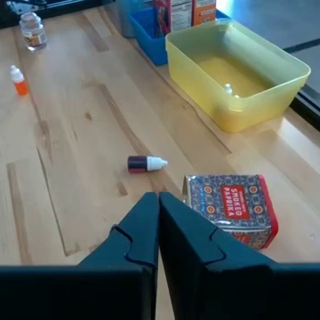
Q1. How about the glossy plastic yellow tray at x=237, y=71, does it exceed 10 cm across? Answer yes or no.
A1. yes

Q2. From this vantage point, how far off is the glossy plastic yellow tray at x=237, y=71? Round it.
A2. 0.48 m

